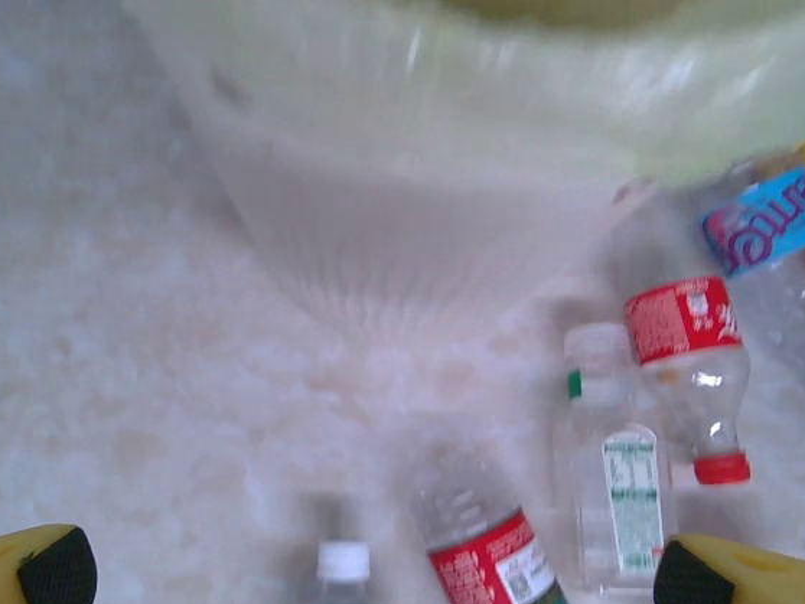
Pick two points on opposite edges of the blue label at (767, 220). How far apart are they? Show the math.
Real size: about 4.9 cm
Endpoints: (753, 186), (783, 256)
Size in pixels = sqrt((783 - 753)^2 + (256 - 186)^2) = 76 px
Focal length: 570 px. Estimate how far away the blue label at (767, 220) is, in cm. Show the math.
Depth = focal length * real size / size in pixels = 570 * 4.9 / 76 = 36.8 cm
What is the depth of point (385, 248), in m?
0.217
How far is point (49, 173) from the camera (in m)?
0.416
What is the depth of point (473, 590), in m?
0.304
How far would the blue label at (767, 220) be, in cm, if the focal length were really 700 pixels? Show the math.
Depth = focal length * real size / size in pixels = 700 * 4.9 / 76 = 45.1 cm
